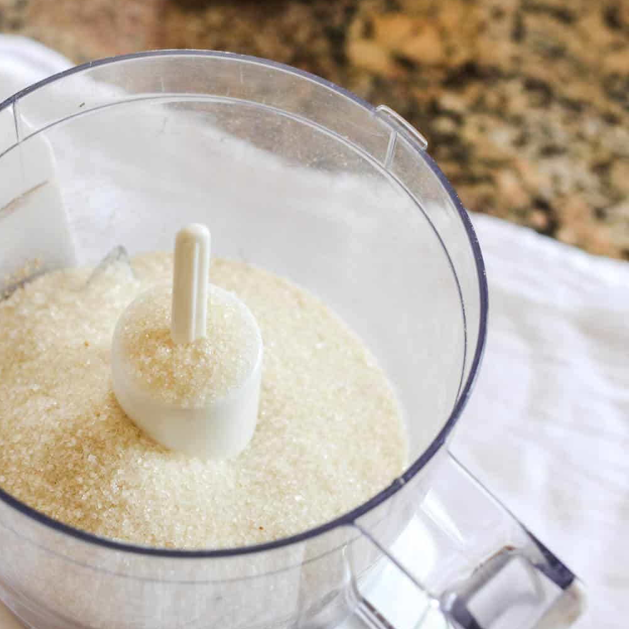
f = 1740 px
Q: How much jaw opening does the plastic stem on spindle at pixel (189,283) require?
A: In reality, the plastic stem on spindle at pixel (189,283) is 8 millimetres wide.
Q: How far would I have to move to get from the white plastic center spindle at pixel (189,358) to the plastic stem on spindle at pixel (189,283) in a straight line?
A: The actual distance between the white plastic center spindle at pixel (189,358) and the plastic stem on spindle at pixel (189,283) is close to 24 millimetres.
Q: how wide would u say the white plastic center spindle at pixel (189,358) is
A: The width of the white plastic center spindle at pixel (189,358) is 35 millimetres.
